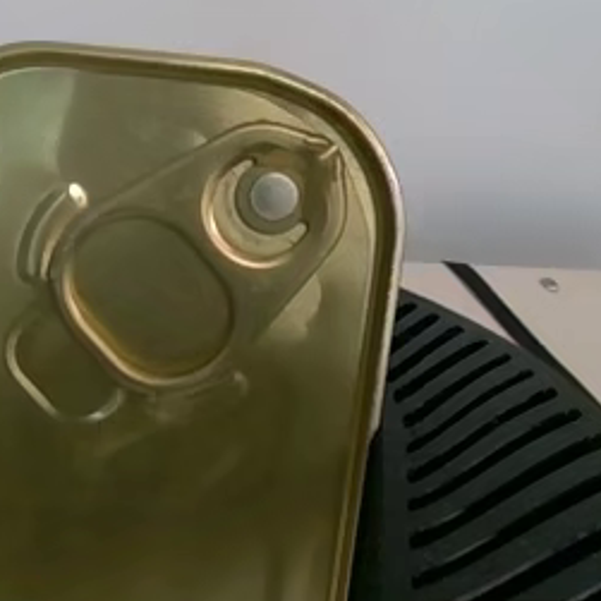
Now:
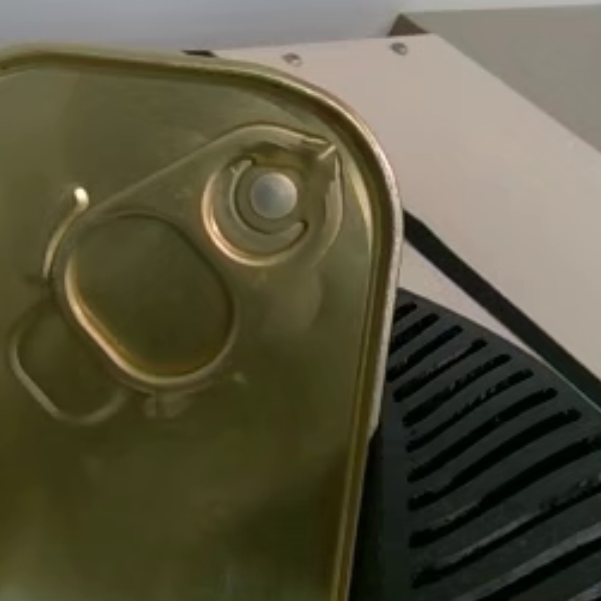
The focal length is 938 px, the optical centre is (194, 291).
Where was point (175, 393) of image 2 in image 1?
moved
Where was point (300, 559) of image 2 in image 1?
moved
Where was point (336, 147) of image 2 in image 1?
moved
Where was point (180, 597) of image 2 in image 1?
moved
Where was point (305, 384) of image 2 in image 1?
moved
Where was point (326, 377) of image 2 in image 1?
moved
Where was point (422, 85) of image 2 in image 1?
out of view
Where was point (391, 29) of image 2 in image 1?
out of view
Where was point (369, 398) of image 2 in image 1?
on the gripper
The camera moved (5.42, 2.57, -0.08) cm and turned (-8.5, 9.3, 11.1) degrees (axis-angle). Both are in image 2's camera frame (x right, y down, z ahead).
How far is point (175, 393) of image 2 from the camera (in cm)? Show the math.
Match in image 1: it moved, so can't triangulate
Depth ≈ 10.0 cm
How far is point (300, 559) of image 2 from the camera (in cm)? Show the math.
Match in image 1: it moved, so can't triangulate
Depth ≈ 10.2 cm
